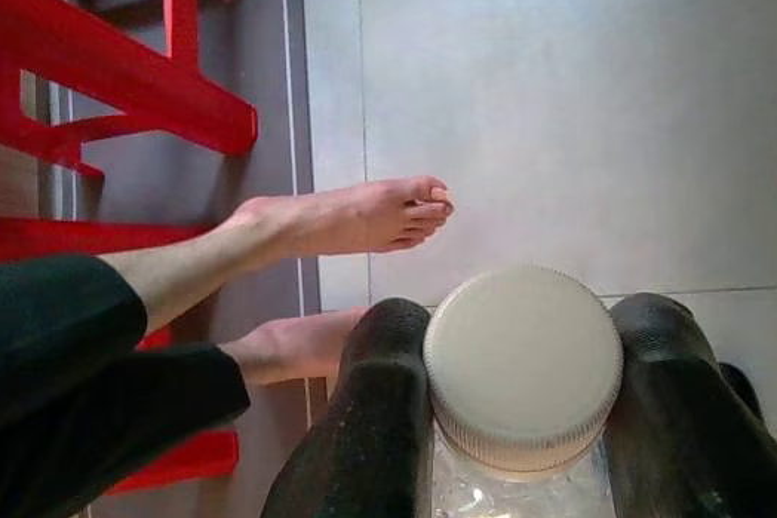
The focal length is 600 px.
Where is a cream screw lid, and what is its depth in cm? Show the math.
Pixel: (521, 343)
Edge pixels: (507, 269), (545, 472)
Apparent size = sqrt((545 - 507)**2 + (472 - 269)**2) = 207 px
Real size ~ 3.0 cm
Distance from the camera = focal length * real size / apparent size = 600 * 3.0 / 207 = 8.7 cm
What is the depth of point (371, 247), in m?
0.613
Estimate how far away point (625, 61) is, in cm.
65.6
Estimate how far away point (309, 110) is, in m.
0.793
